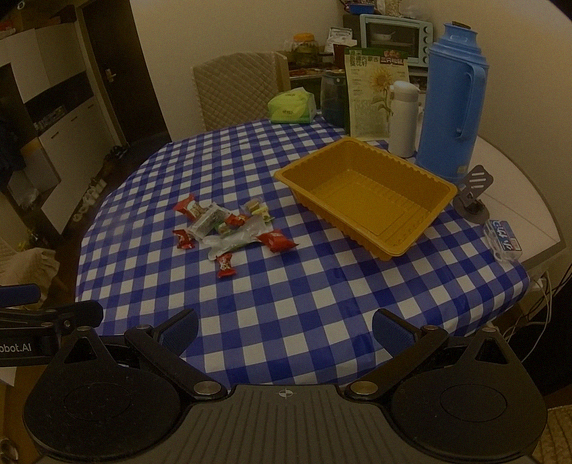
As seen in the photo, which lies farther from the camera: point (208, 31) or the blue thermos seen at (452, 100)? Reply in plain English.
It's point (208, 31).
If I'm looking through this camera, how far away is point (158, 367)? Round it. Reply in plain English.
It's 6 centimetres away.
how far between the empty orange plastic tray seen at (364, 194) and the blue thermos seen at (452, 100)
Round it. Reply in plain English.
Just about 27 centimetres.
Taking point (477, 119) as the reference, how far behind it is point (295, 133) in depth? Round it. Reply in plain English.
Point (295, 133) sits 38 centimetres further back.
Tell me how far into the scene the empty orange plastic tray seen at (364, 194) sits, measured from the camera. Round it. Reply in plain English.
Close to 52 centimetres.
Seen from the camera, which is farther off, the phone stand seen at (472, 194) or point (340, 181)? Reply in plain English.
Probably point (340, 181).
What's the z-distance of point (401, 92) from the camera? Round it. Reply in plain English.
48 centimetres from the camera.
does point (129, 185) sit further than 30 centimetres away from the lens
Yes.
